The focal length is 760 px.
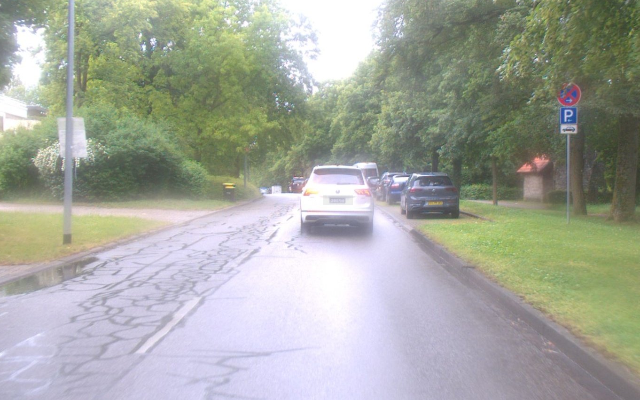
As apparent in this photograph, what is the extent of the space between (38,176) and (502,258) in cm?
3026

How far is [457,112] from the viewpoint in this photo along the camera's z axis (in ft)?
137

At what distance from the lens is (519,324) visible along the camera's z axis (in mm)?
7709

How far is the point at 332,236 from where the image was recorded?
58.2 ft

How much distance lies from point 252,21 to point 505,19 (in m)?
25.0

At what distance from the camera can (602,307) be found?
24.7 feet

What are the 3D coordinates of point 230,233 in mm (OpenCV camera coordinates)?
(-2308, 820, 19798)

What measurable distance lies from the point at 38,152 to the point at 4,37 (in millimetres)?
18829

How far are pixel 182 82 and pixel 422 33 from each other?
27.1 meters

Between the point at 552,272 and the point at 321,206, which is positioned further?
the point at 321,206

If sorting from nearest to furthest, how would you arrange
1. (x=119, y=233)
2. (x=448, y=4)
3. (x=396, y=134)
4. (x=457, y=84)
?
(x=119, y=233)
(x=448, y=4)
(x=457, y=84)
(x=396, y=134)

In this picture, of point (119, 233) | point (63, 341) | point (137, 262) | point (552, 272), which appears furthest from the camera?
point (119, 233)

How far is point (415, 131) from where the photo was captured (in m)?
50.6

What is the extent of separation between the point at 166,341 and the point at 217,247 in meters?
9.49

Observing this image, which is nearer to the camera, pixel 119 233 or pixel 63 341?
pixel 63 341

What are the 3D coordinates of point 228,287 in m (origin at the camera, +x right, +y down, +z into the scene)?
(-1.22, 1.11, 10.20)

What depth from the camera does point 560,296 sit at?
8.18 m

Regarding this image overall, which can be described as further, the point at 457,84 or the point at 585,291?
the point at 457,84

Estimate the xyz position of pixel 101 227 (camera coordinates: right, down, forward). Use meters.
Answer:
(-5.82, 0.70, 20.44)

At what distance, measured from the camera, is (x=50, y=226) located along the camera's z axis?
20.3 m

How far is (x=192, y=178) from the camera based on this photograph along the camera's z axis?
38113mm

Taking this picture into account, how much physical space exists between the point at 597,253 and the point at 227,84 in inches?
1270

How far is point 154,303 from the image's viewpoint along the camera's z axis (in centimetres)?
906
